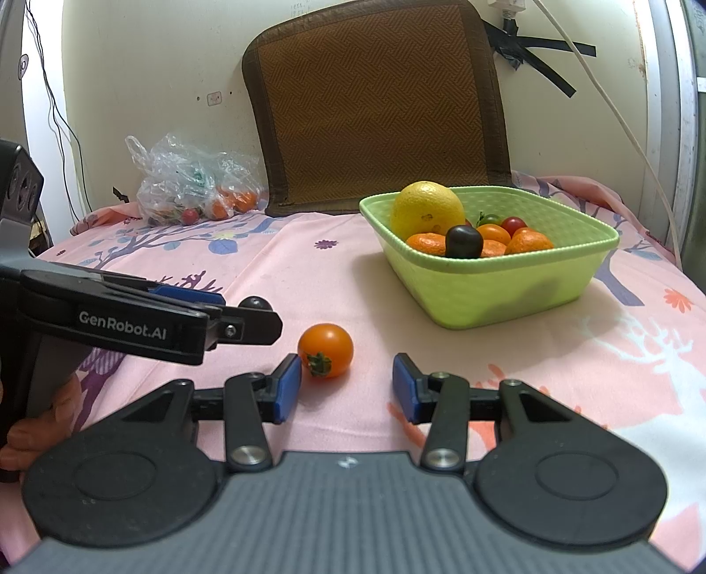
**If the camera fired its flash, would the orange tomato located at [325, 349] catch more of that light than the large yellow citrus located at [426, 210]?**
yes

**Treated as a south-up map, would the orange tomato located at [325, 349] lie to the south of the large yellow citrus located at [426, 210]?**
no

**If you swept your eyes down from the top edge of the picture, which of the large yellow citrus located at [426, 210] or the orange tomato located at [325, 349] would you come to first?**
the large yellow citrus

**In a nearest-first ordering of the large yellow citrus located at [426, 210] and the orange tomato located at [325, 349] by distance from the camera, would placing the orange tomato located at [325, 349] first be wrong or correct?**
correct

